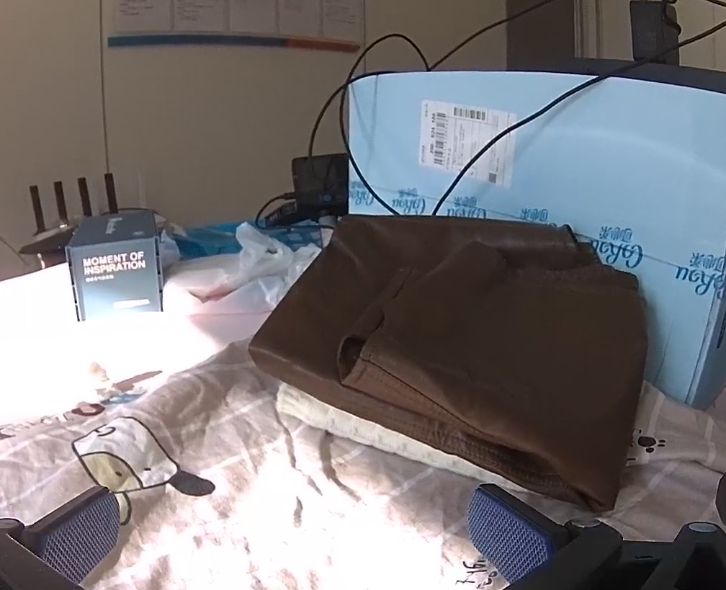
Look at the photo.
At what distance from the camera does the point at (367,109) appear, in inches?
Approximately 25.3 inches.

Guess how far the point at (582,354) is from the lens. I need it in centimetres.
Somewhere near 34.4 centimetres.

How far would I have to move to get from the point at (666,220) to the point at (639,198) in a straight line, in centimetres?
Best guess: 3.0 centimetres.

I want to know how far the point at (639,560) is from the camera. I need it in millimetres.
Around 83 millimetres.

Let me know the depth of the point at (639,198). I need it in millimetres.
I'd say 397 millimetres.

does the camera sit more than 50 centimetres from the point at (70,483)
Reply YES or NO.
NO.

